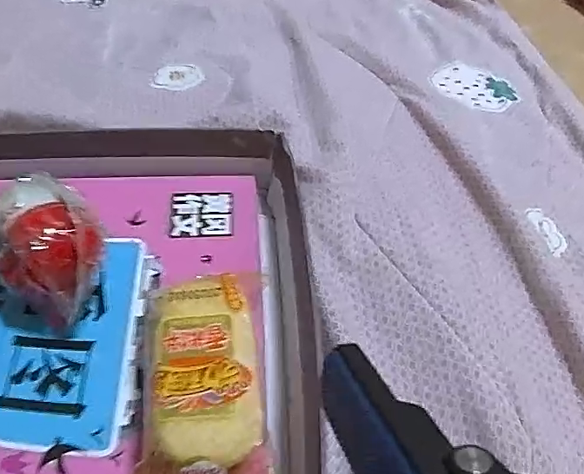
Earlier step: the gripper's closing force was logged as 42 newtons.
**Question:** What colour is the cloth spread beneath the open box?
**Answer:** Pale pinkish-purple

**Question:** Who's farther from the camera here, the surface at (489, 313) or the yellow cake packet at (203, 385)?
**Answer:** The surface at (489, 313).

**Question:** What's farther from the viewpoint: the surface at (170, 82) or the surface at (275, 137)?
**Answer:** The surface at (170, 82).

**Question:** Compare the surface at (43, 398) with the surface at (374, 87): which one is closer to the camera?
**Answer:** The surface at (43, 398).

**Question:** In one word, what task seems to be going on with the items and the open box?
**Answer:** Packing

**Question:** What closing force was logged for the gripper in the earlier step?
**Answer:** 42 newtons

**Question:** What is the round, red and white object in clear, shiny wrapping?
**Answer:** It looks like a wrapped lollipop or piece of candy.

